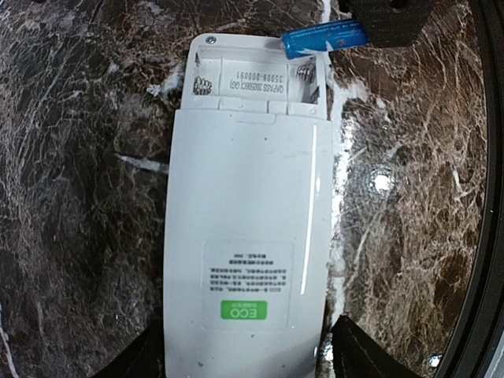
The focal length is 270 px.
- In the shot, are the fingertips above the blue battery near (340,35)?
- No.
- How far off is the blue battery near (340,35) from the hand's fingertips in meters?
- About 0.109 metres.
